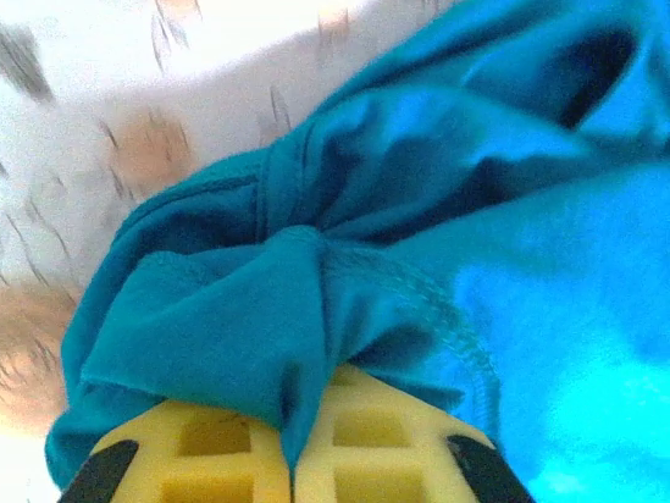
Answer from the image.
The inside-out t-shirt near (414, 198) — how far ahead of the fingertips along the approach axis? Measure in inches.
1.4

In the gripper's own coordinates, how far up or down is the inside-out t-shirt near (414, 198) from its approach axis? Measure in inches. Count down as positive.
-0.9

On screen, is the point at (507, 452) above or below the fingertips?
below

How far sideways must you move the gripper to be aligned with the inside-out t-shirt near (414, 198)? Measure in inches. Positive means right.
1.2

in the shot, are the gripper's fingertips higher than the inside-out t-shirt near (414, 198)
no

